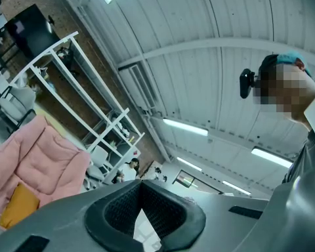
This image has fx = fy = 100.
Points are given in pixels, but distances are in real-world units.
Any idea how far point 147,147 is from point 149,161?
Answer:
approximately 0.93 m
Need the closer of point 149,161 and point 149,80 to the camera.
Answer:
point 149,80
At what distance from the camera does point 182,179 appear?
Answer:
approximately 5.37 m
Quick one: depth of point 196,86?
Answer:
approximately 1.94 m
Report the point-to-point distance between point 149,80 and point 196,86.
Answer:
approximately 1.24 m
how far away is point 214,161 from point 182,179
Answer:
approximately 2.63 m
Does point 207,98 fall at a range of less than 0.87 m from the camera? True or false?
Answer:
false
